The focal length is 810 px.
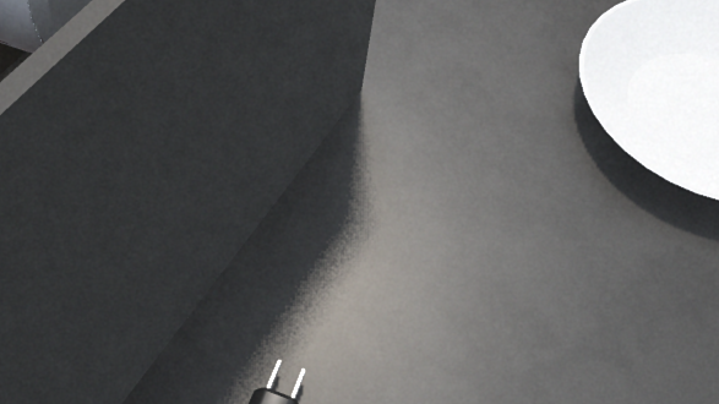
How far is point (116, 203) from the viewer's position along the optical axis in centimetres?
28.7

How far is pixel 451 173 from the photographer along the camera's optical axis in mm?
486

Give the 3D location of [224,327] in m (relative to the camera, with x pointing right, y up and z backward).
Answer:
(-0.070, -0.065, -0.416)

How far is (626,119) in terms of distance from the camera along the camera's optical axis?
1.686 feet

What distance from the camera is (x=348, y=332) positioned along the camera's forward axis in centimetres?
42.2

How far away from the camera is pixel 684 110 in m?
0.528

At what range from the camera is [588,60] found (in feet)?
1.701

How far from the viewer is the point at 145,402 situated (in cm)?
39.0

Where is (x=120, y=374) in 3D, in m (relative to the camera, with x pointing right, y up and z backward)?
(-0.110, -0.080, -0.368)

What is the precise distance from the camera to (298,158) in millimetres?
462

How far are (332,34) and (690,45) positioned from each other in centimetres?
27.6

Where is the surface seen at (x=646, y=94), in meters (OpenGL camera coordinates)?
(0.184, 0.069, -0.532)

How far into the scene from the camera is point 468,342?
42.6cm
